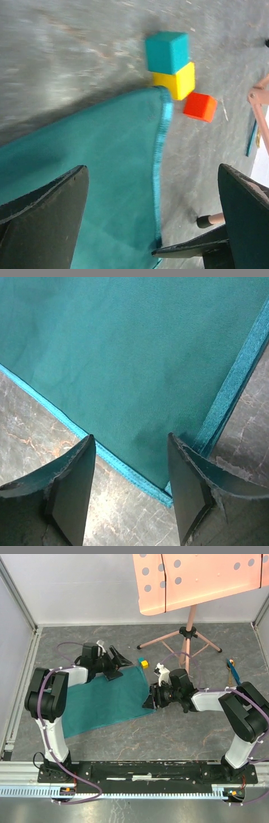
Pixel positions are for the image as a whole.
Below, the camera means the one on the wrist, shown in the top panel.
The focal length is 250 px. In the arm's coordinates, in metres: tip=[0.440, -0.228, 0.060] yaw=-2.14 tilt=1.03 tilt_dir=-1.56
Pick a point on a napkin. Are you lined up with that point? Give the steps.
Napkin: at (97, 149)
Where the gripper would land, going straight down: (97, 150)
Error right in the picture ≈ 0.000 m
Error up in the picture ≈ 0.001 m
Picture right, in the arm's axes = (cos(yaw), sin(yaw)) = (cos(-2.14), sin(-2.14)) = (-0.539, -0.842)
Picture up, in the arm's axes = (-sin(yaw), cos(yaw)) = (0.842, -0.539)
Move = error right · picture right + error up · picture up = 0.000 · (-0.539, -0.842) + 0.001 · (0.842, -0.539) = (0.001, -0.001) m
Goal = tip + move = (0.440, -0.228) + (0.001, -0.001) = (0.441, -0.229) m
Length of the move = √(0.001² + (-0.001)²) = 0.001 m
Lined up (within 0.02 m)? 0.001 < 0.02, so yes
